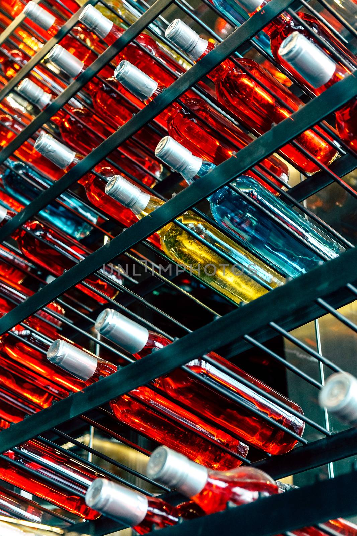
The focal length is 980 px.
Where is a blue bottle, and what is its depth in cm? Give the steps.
Pixel: (253, 216)
Opposite edges: (158, 144), (319, 263)
Span in pixels = √((319 - 158)² + (263 - 144)²) = 200 px
True span ≈ 25.2 cm
Depth = focal length · true span / span in pixels = 980 · 25.2 / 200 = 123.5 cm
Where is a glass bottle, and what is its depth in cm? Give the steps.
Pixel: (207, 394)
Opposite edges: (97, 318), (296, 441)
Span in pixels = √((296 - 97)² + (441 - 318)²) = 234 px
True span ≈ 29.2 cm
Depth = focal length · true span / span in pixels = 980 · 29.2 / 234 = 122.3 cm
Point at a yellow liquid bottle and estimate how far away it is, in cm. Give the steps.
Pixel: (198, 250)
Opposite edges: (107, 183), (266, 292)
Span in pixels = √((266 - 107)² + (292 - 183)²) = 193 px
True span ≈ 25.0 cm
Depth = focal length · true span / span in pixels = 980 · 25.0 / 193 = 126.9 cm
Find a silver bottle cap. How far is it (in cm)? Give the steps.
Pixel: (116, 501)
Opposite edges: (88, 488), (145, 514)
Span in pixels = √((145 - 88)² + (514 - 488)²) = 63 px
True span ≈ 6.4 cm
Depth = focal length · true span / span in pixels = 980 · 6.4 / 63 = 99.6 cm
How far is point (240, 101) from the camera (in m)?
1.312
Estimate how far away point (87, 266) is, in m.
1.182
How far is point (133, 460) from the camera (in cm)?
175.6
